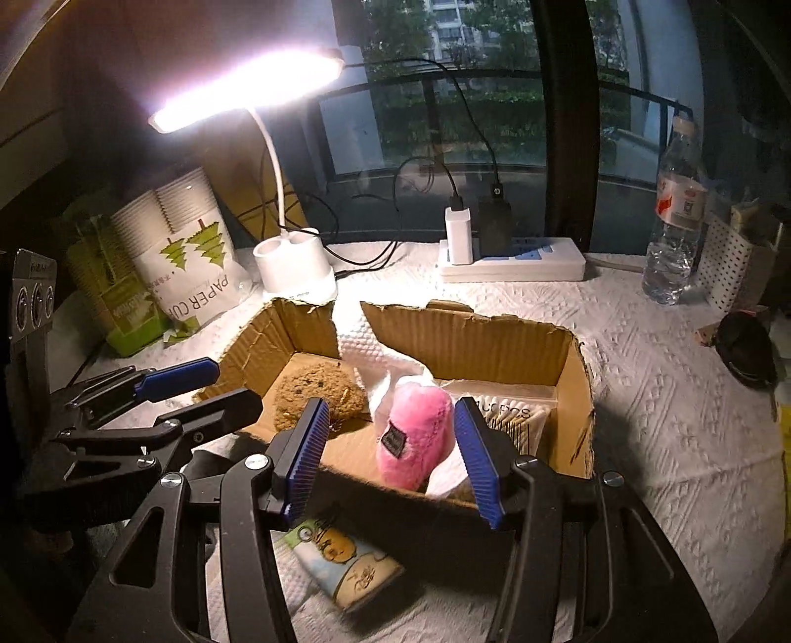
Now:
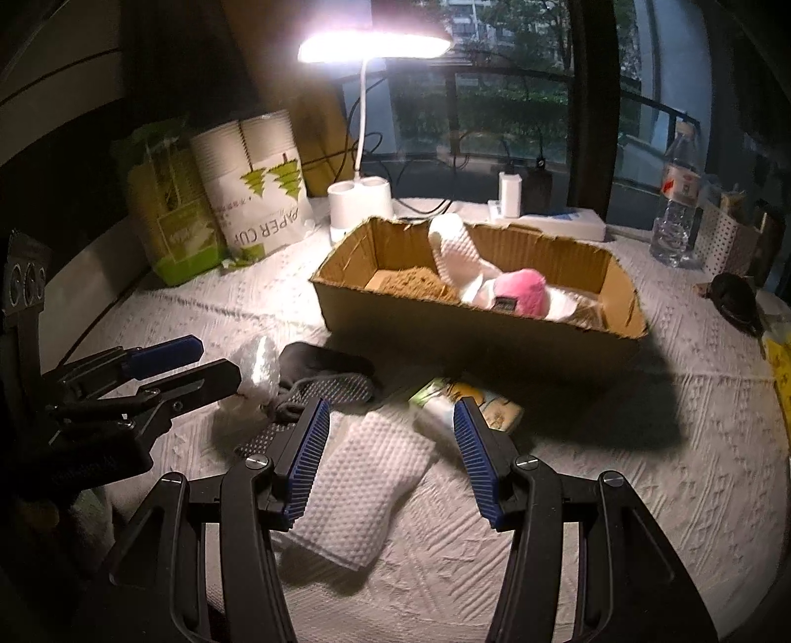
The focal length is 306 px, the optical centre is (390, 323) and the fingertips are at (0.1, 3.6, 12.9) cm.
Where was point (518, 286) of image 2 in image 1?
[411, 415]
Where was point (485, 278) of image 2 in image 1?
[397, 376]
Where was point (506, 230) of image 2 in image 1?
[425, 311]
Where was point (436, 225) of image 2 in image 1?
[336, 313]
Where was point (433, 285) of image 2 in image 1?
[332, 390]
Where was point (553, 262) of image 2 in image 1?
[492, 351]
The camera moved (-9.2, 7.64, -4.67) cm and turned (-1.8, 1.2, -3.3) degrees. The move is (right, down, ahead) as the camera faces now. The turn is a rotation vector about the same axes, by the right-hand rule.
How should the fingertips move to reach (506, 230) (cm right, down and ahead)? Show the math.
In image 1: (425, 311)
Lens distortion: too large to triangulate
Depth ≈ 27.3 cm
Right of the camera ≈ 11.3 cm
Down from the camera ≈ -9.1 cm
Offset = (right, down, depth) - fingertips = (11.3, -9.1, 27.3) - (0.1, 3.6, 12.9) = (11.2, -12.7, 14.4) cm
Between the fingers? no
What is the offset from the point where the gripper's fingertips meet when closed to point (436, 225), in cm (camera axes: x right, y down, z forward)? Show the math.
In image 1: (336, 313)
Lens distortion: small
Corrected for the turn = (336, 313) rotated by (1.8, -1.2, 3.3) degrees = (330, 300)
Parallax in x = 330 - 436 = -106 px
Pixels from centre = 330 - 390 = -60 px
Depth = (focal length · move right - pixels from centre · move ahead) / parallax = (306 · (-9.2) - (-60) · (-4.67)) / (-106) = (-2815.2 - 280.2) / (-106) = -3095.4 / (-106) = 29.2 cm
Right of the camera ≈ 4.6 cm
Down from the camera ≈ -9.7 cm
Offset = (right, down, depth) - fingertips = (4.6, -9.7, 29.2) - (0.1, 3.6, 12.9) = (4.5, -13.3, 16.3) cm
Between the fingers? no
